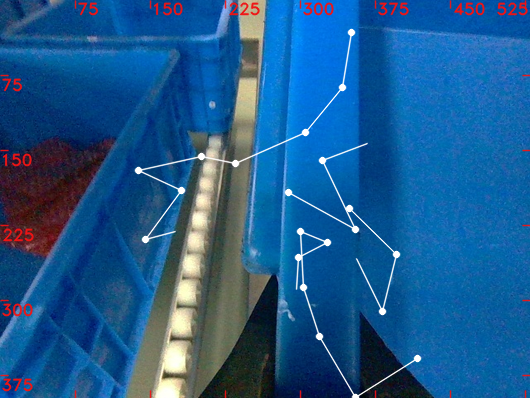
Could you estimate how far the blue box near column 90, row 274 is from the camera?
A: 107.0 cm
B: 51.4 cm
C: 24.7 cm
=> C
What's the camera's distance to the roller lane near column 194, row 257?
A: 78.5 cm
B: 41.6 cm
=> B
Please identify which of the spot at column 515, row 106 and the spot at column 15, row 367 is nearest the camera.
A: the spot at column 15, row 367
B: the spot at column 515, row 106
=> A
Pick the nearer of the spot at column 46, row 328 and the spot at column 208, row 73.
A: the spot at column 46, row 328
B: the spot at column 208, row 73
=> A
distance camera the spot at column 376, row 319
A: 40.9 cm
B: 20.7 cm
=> B
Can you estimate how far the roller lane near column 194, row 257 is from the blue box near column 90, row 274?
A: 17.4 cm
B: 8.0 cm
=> A
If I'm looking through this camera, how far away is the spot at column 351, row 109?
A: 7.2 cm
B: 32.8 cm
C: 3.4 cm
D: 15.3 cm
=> A
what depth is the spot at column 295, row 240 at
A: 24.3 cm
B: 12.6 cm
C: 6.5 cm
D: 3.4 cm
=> C
